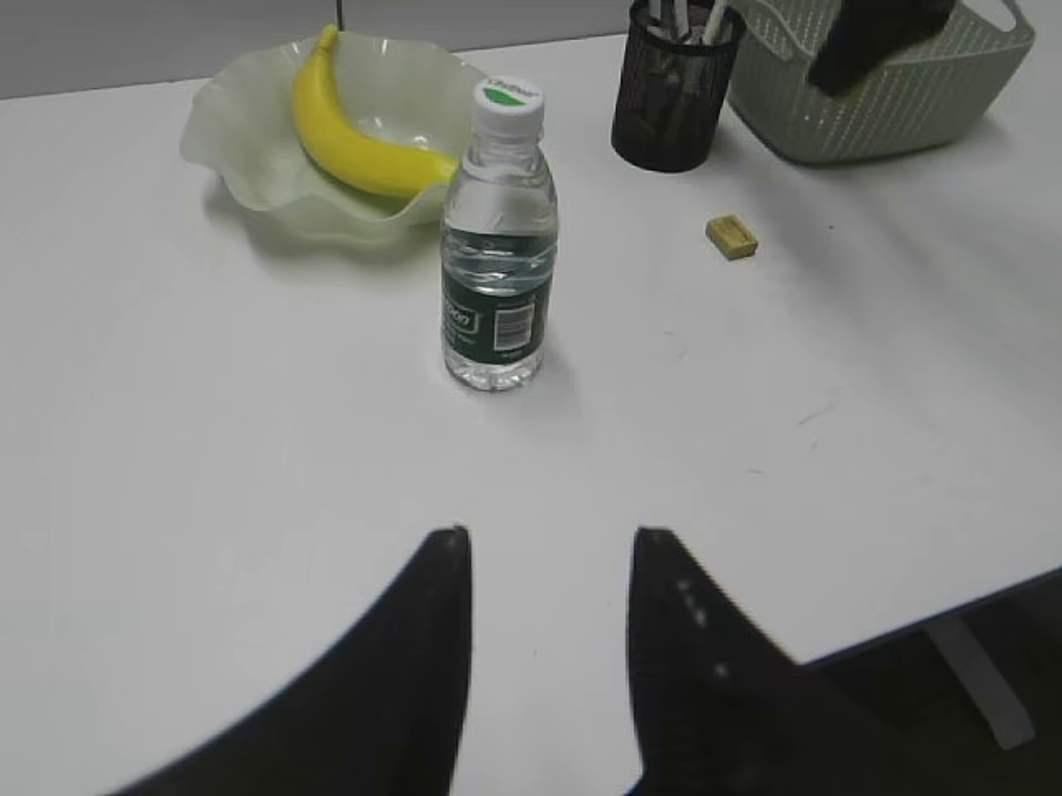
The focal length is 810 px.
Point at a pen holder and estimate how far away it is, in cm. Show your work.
Position in the image: (672, 82)
Endpoints: (622, 76), (725, 92)
Size in pixels = sqrt((725 - 622)^2 + (92 - 76)^2) = 104 px
Actual size ≈ 7.4 cm
Depth = focal length * actual size / size in pixels = 810 * 7.4 / 104 = 57.6 cm
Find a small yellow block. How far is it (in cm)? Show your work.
Position in the image: (727, 231)
Endpoints: (716, 217), (748, 256)
Size in pixels = sqrt((748 - 716)^2 + (256 - 217)^2) = 50 px
Actual size ≈ 3.6 cm
Depth = focal length * actual size / size in pixels = 810 * 3.6 / 50 = 58.3 cm
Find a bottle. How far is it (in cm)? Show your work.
Position in the image: (500, 216)
Endpoints: (442, 234), (556, 234)
Size in pixels = 556 - 442 = 114 px
Actual size ≈ 5.5 cm
Depth = focal length * actual size / size in pixels = 810 * 5.5 / 114 = 39.1 cm
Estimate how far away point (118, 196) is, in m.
0.55
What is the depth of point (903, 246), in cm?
57.6
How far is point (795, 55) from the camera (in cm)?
57.7
